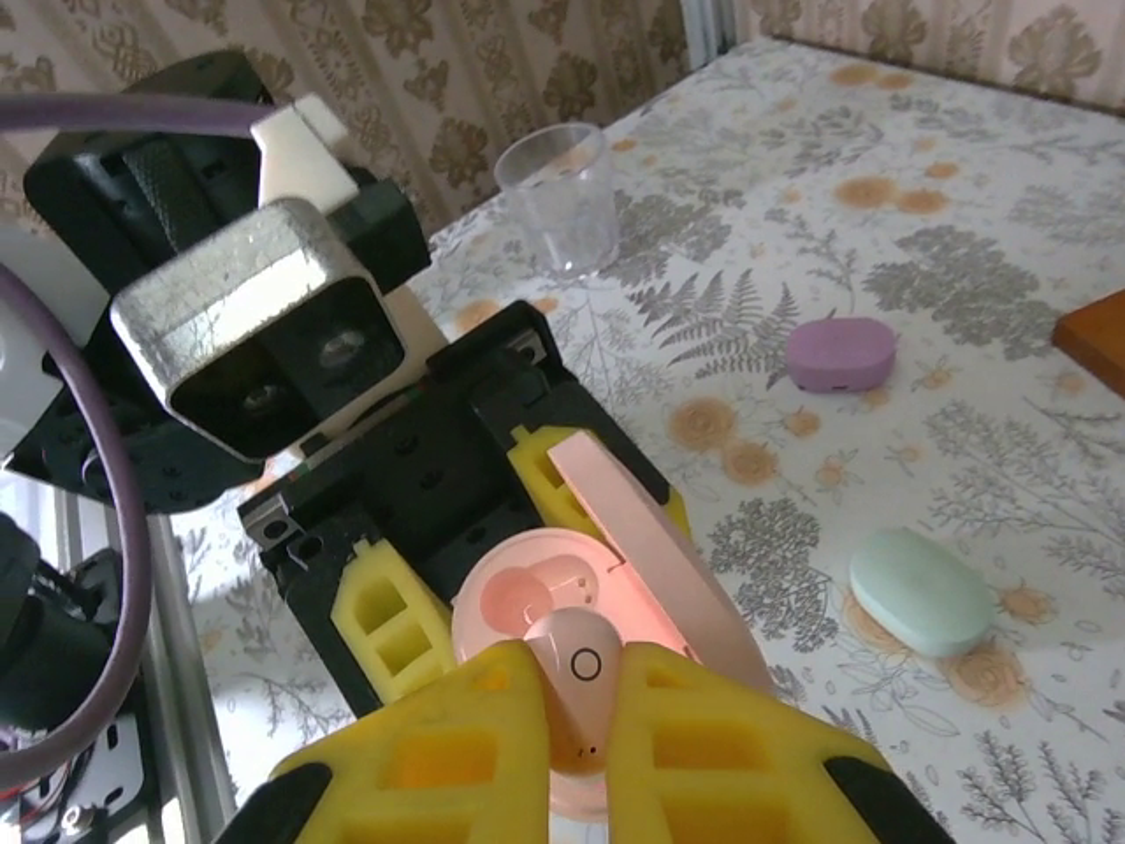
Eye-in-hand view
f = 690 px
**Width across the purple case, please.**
That'd be about 0.057 m.

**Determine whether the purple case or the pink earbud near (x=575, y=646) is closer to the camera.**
The pink earbud, by the look of it.

